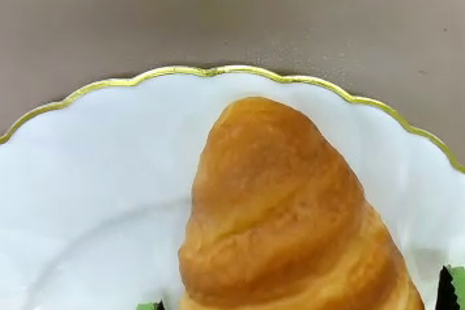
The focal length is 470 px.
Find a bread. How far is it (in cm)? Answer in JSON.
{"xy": [294, 285], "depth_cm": 10.4}
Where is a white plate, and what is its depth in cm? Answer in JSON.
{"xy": [54, 259], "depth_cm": 13.1}
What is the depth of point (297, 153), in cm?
10.4
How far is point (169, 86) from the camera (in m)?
0.118
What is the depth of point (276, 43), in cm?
13.1
